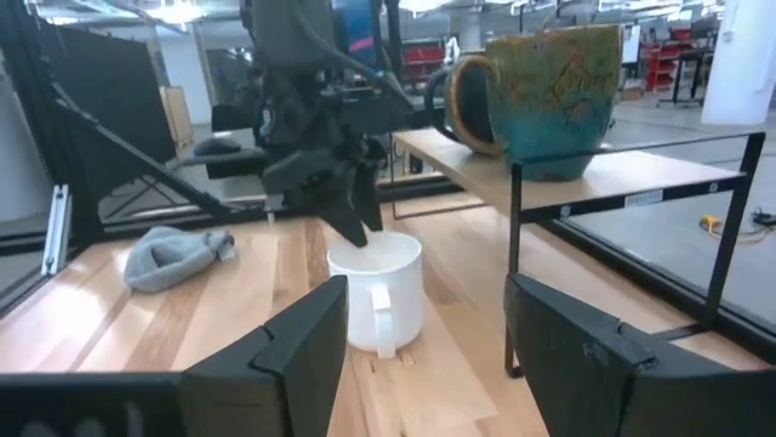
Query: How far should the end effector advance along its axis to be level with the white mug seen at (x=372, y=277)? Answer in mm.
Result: 189 millimeters
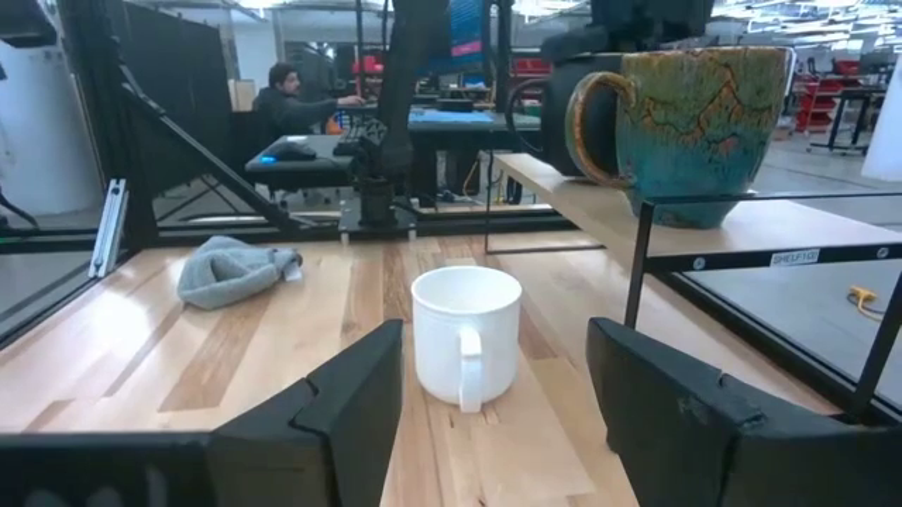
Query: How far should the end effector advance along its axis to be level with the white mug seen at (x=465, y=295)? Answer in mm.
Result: 264 millimeters
